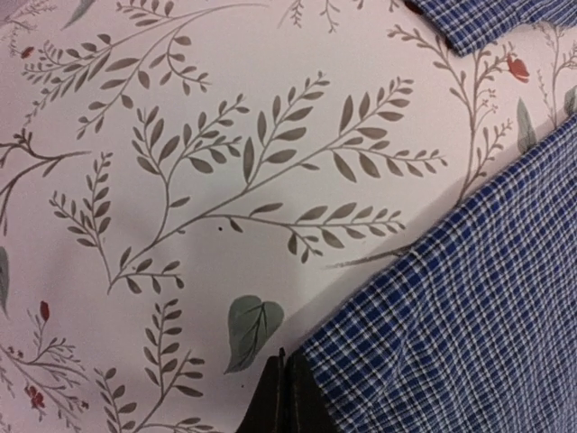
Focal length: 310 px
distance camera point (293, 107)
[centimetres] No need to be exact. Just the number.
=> 11
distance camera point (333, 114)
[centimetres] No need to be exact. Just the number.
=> 11
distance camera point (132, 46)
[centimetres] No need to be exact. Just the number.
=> 10
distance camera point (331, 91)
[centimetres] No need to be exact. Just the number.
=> 11
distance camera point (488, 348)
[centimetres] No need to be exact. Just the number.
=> 10
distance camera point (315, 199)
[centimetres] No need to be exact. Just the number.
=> 10
